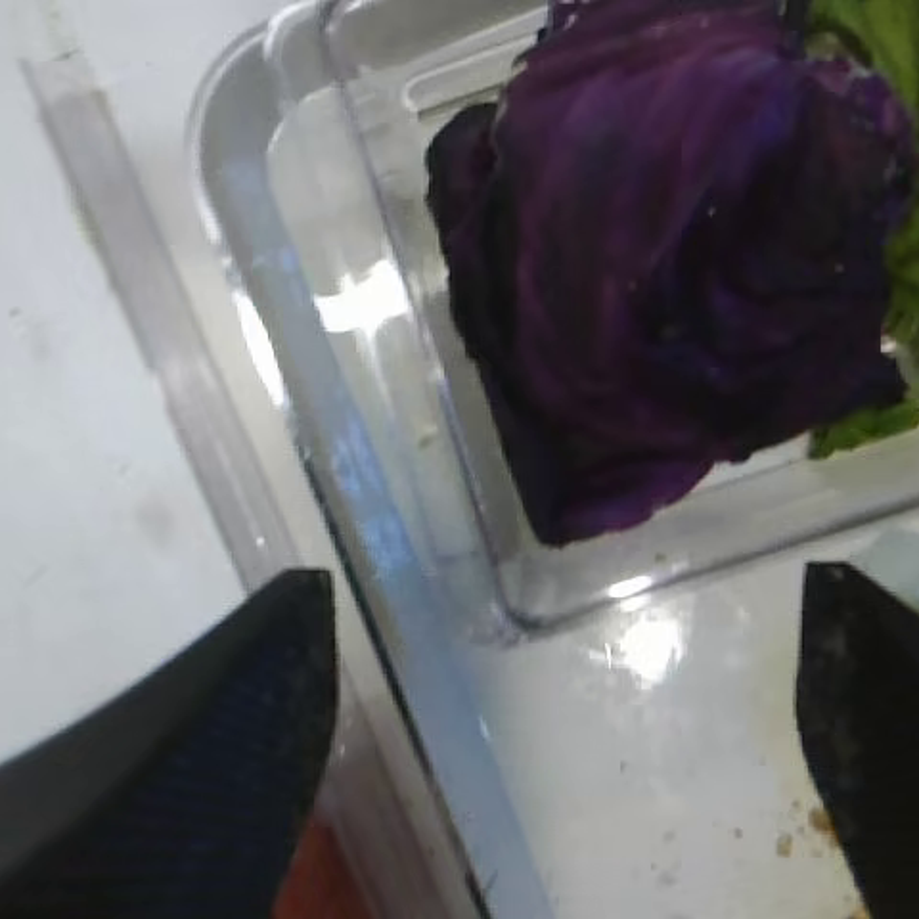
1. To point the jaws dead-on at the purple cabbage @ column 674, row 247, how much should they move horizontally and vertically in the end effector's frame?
Shift 2.3cm to the right and 3.3cm up.
